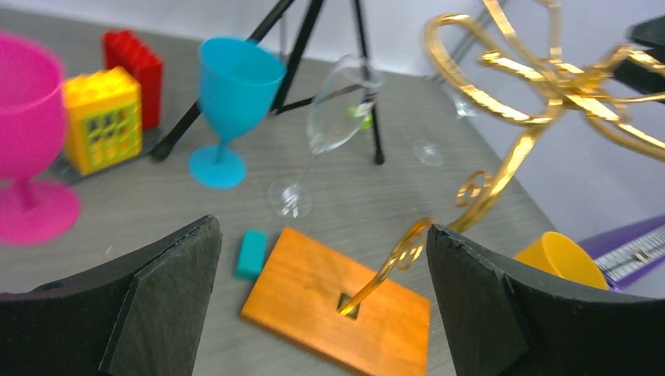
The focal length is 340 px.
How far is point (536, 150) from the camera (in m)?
0.801
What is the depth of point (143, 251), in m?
0.103
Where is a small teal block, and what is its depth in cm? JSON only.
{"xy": [252, 252], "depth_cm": 36.9}
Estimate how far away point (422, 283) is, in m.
0.471
